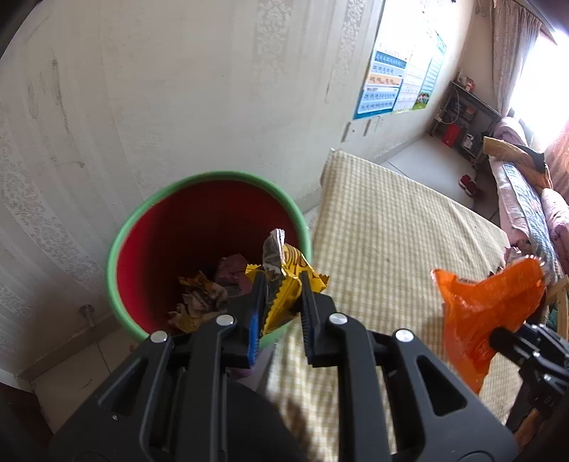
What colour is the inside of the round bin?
Dark red
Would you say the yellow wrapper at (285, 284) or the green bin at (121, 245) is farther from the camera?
green bin
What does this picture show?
A black robotic gripper holds a crumpled wrapper over a round bin beside a cloth-covered table, while another gripper at the right is by an orange wrapper.
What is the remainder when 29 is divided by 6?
The remainder is 5.
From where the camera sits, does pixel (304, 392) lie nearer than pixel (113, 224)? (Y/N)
Y
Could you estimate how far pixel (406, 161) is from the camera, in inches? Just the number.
53.4
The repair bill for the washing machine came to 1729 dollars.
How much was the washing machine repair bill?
1729 dollars
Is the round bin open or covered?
The bin is open at the top.
